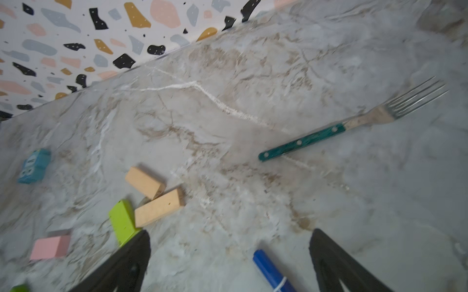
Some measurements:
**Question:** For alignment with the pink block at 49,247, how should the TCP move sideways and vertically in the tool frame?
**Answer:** Left by 29.7 cm / down by 17.8 cm.

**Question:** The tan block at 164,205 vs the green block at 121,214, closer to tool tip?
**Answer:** The tan block.

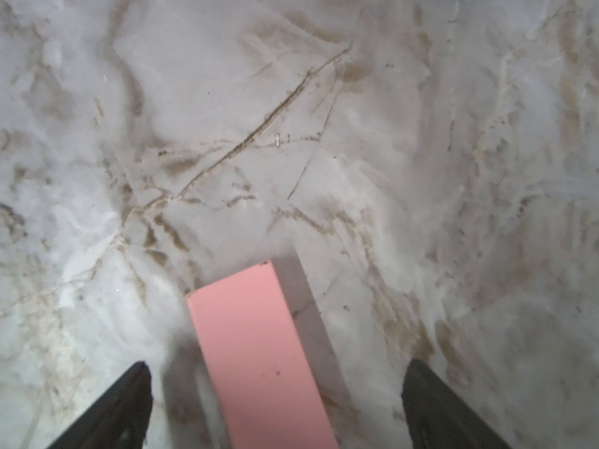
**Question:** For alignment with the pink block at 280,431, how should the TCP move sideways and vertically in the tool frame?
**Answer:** Right by 0.2 cm / down by 1.2 cm.

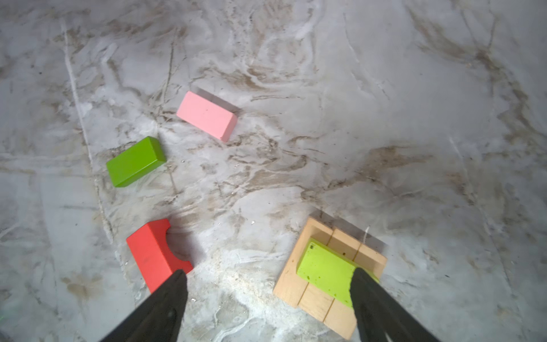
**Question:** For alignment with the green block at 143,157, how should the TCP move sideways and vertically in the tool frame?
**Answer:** Left by 13.5 cm / up by 0.4 cm.

